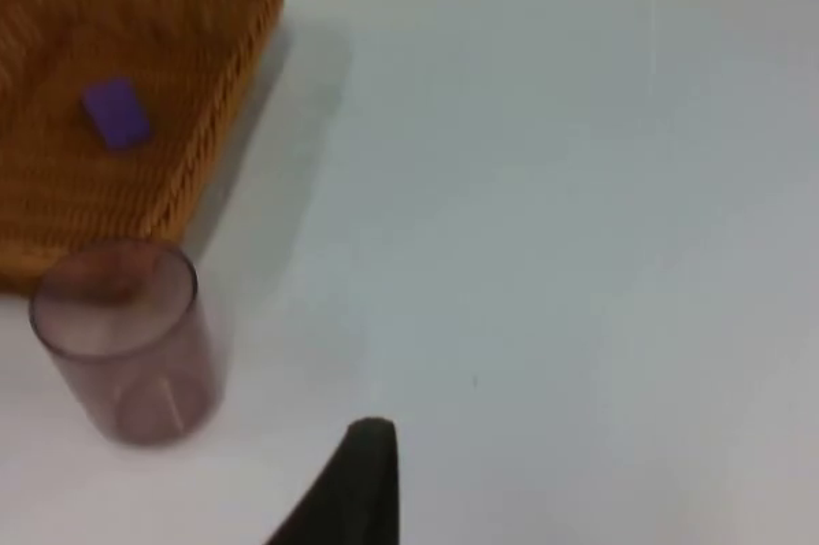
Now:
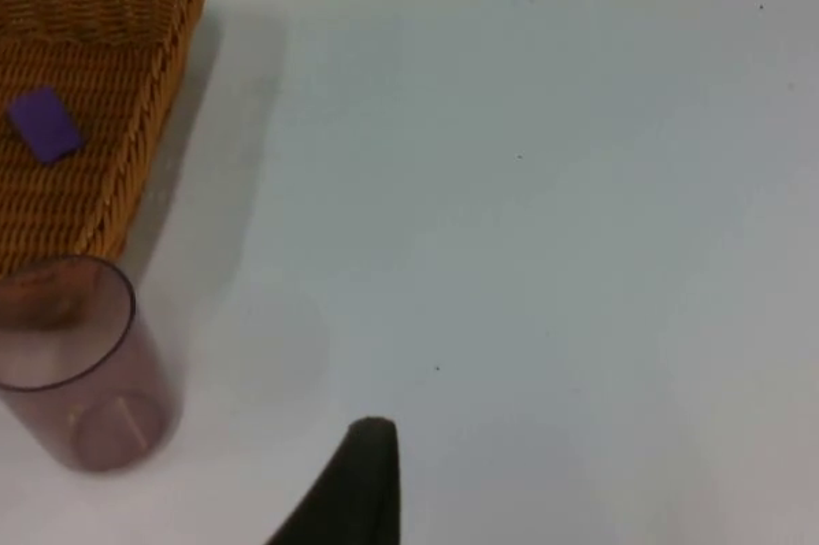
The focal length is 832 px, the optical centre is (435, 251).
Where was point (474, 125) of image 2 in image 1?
[525, 152]
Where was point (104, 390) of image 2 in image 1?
[154, 367]
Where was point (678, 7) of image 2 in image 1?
[737, 57]
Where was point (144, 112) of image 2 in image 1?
[215, 112]
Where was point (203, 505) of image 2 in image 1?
[232, 489]
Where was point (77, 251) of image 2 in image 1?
[141, 235]
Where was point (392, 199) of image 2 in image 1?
[439, 215]
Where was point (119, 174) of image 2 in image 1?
[187, 169]
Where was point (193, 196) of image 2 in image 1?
[250, 195]
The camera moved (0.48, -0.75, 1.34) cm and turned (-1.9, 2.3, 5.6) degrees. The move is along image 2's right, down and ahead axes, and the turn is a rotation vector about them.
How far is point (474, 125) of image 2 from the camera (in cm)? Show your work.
In image 1: (525, 152)
Lens distortion: small
With the camera's turn undone = (525, 152) rotated by (1.9, -2.3, -5.6) degrees = (480, 118)
Disparity in y = 118 - 125 = -7 px, too small to triangulate
Depth ≈ 56.6 cm
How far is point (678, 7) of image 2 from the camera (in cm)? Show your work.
In image 1: (737, 57)
Lens distortion: small
With the camera's turn undone = (737, 57) rotated by (1.9, -2.3, -5.6) degrees = (681, 4)
Disparity in x = 681 - 678 = 3 px, too small to triangulate
Depth ≈ 65.6 cm
